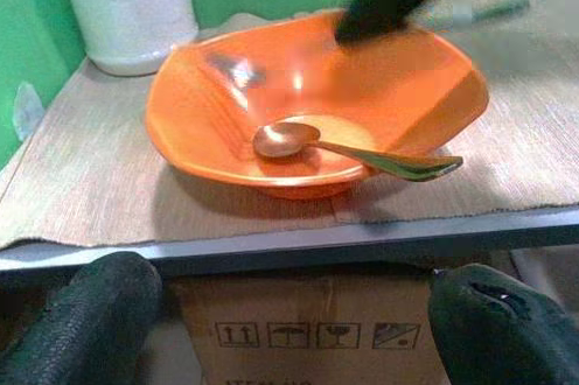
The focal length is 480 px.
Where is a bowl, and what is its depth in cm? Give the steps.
Pixel: (402, 92)
Opposite edges: (153, 142), (477, 71)
Size in the image = √((477 − 153)² + (142 − 71)²) = 332 px
Actual size ≈ 18.3 cm
Depth = focal length × actual size ÷ size in the image = 480 × 18.3 ÷ 332 = 26.5 cm
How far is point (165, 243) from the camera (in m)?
0.272
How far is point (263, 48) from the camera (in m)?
0.333
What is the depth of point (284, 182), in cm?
23.1
